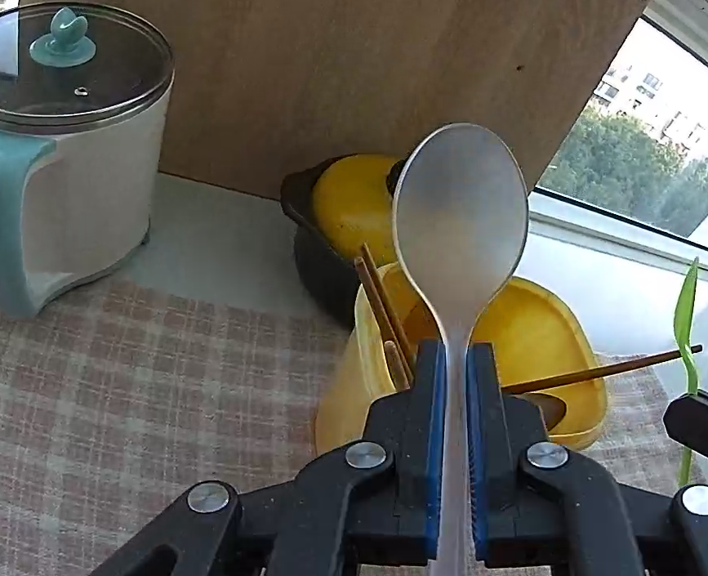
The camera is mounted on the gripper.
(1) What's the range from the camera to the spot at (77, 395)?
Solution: 295 mm
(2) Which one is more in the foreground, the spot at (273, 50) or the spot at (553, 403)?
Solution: the spot at (553, 403)
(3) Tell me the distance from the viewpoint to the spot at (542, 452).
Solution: 79 mm
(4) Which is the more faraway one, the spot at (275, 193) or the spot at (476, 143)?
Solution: the spot at (275, 193)
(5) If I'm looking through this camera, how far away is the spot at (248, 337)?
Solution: 379 mm
